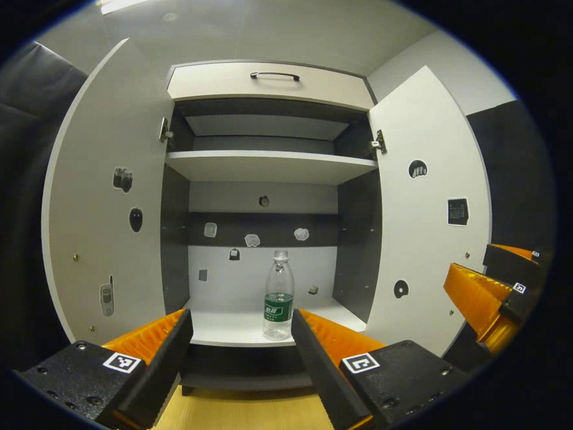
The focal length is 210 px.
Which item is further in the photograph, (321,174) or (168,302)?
(321,174)

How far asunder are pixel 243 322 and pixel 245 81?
654 mm

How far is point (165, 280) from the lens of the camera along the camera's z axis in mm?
365

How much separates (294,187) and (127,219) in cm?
51.2

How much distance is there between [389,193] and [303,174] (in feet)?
0.808

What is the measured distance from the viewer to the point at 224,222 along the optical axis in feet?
1.996

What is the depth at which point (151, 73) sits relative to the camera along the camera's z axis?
0.219 meters

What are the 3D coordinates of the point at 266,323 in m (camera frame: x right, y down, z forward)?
(-0.031, 0.255, 0.377)

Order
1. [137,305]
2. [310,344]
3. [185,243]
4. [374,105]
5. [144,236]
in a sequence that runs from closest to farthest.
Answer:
[310,344], [137,305], [144,236], [374,105], [185,243]

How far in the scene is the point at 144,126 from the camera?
0.805 ft

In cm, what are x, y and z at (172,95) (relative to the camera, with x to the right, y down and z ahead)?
(-23.7, -31.5, 34.5)

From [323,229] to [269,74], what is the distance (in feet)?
1.731

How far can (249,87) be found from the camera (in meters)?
0.380

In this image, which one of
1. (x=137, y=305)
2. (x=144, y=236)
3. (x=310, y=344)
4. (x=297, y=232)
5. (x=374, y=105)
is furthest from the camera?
(x=297, y=232)

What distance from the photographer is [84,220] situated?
0.131 meters

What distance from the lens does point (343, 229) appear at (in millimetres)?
627

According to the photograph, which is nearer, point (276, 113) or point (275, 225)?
point (276, 113)

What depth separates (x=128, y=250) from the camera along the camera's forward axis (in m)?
0.215

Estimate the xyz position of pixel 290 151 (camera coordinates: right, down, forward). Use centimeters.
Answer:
(1.8, -23.8, 66.2)

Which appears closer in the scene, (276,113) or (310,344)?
(310,344)

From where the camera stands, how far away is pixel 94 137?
0.437 ft

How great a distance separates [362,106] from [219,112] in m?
0.361

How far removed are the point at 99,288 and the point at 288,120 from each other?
59.0cm
